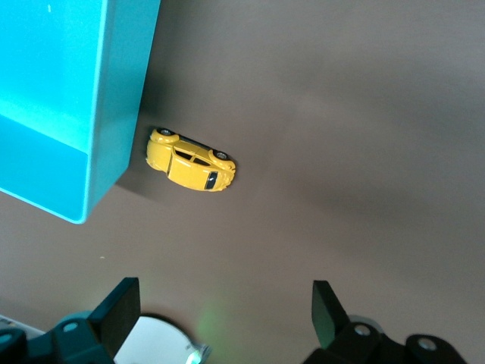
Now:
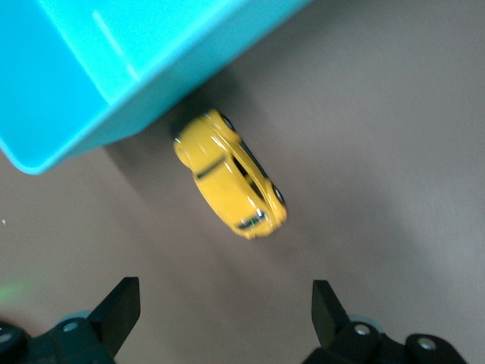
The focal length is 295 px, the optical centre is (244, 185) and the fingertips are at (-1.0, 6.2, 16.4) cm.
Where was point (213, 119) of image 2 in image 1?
[154, 136]
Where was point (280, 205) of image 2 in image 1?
[224, 161]
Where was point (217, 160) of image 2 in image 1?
[170, 158]
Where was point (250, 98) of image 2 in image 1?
[168, 109]
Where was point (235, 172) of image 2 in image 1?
[182, 160]
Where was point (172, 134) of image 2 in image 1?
[145, 156]
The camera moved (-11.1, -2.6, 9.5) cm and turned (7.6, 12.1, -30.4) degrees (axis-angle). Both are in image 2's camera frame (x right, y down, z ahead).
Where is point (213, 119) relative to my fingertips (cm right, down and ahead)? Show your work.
Same point in image 1: (154, 136)
Lens distortion: small
With the camera's turn undone = (154, 136) rotated by (-7.6, -12.1, 30.4) degrees = (117, 114)
Parallax in x = 117 − 213 = -96 px
Pixels from centre = 117 − 244 = -127 px
Depth = (focal length × move right − pixels from centre × move ahead) ÷ parallax = (295 × (-11.1) − (-127) × 9.5) ÷ (-96) = (-3274.5 − (-1206.5)) ÷ (-96) = -2068 ÷ (-96) = 21.5 cm
Right of the camera = (x − centre x) × depth ÷ focal length = (213 − 244) × 21.5 ÷ 295 = -2.3 cm
Down from the camera = (y − centre y) × depth ÷ focal length = (119 − 185) × 21.5 ÷ 295 = -4.8 cm
Offset = (right, down, depth) − fingertips = (-2.3, -4.8, 21.5) − (-1.0, 6.2, 16.4) = (-1.3, -11.0, 5.1) cm
Would closing now pinch that exact spot? no
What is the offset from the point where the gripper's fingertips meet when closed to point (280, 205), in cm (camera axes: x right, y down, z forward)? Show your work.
Same point in image 1: (224, 161)
Lens distortion: small
With the camera's turn undone = (224, 161) rotated by (-7.6, -12.1, 30.4) degrees = (168, 175)
Parallax in x = 168 − 280 = -112 px
Pixels from centre = 168 − 244 = -76 px
Depth = (focal length × move right − pixels from centre × move ahead) ÷ parallax = (295 × (-11.1) − (-76) × 9.5) ÷ (-112) = (-3274.5 − (-722)) ÷ (-112) = -2552.5 ÷ (-112) = 22.8 cm
Right of the camera = (x − centre x) × depth ÷ focal length = (280 − 244) × 22.8 ÷ 295 = 2.8 cm
Down from the camera = (y − centre y) × depth ÷ focal length = (205 − 185) × 22.8 ÷ 295 = 1.5 cm
Offset = (right, down, depth) − fingertips = (2.8, 1.5, 22.8) − (-1.0, 6.2, 16.4) = (3.8, -4.7, 6.4) cm
Would closing now pinch that exact spot? no
